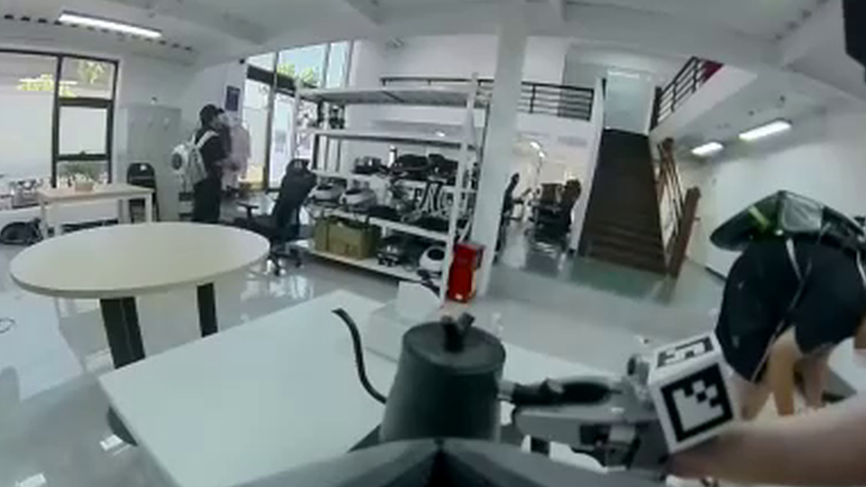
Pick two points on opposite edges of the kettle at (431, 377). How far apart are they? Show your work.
Physical size: about 9.8 cm
Edge pixels: (395, 374), (500, 385)
Size in the image = sqrt((500 - 395)^2 + (385 - 374)^2) = 106 px
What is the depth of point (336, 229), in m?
3.294
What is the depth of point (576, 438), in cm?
26.8
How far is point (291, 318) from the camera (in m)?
0.708
